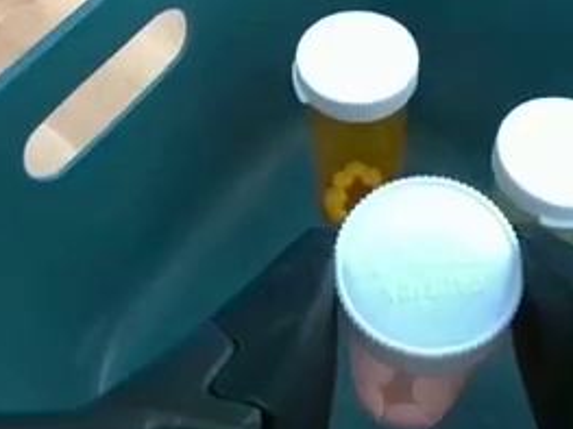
Input: Let me check the distance from the white-capped medicine bottle at 425,277 to point 94,62.
Output: I'd say 3.4 inches.
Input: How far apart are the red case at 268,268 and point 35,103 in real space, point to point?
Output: I can't tell, because I don't see any red case.
